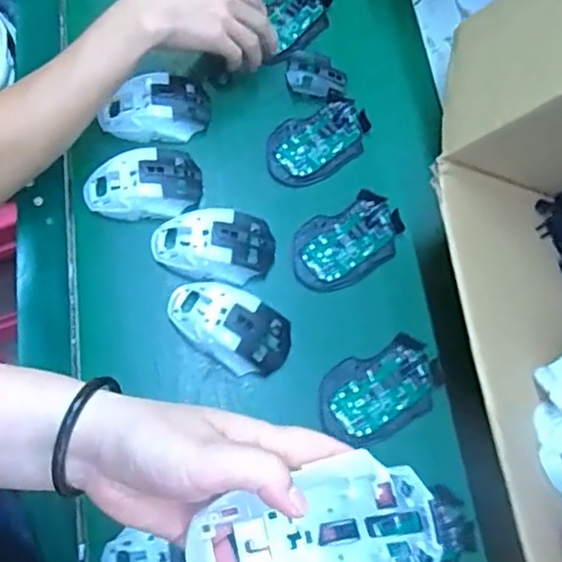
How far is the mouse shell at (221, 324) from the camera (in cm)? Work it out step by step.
Endpoints: (175, 289), (285, 361)
Physical size: about 12.0 cm
Size in the image = sqrt((285 - 175)^2 + (361 - 289)^2) = 131 px
Focal length: about 620 px
Distance = focal length * physical size / size in the image = 620 * 12.0 / 131 = 56.8 cm
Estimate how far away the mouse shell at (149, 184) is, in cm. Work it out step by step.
Endpoints: (83, 187), (202, 181)
Physical size: about 11.9 cm
Size in the image = sqrt((202 - 83)^2 + (187 - 181)^2) = 119 px
Distance = focal length * physical size / size in the image = 620 * 11.9 / 119 = 62.0 cm
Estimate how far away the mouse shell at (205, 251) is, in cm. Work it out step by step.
Endpoints: (151, 236), (275, 253)
Physical size: about 12.0 cm
Size in the image = sqrt((275 - 151)^2 + (253 - 236)^2) = 125 px
Distance = focal length * physical size / size in the image = 620 * 12.0 / 125 = 59.5 cm
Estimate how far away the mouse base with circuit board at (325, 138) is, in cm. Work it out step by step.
Endpoints: (267, 166), (370, 123)
Physical size: about 11.5 cm
Size in the image = sqrt((370 - 267)^2 + (166 - 123)^2) = 112 px
Distance = focal length * physical size / size in the image = 620 * 11.5 / 112 = 63.7 cm
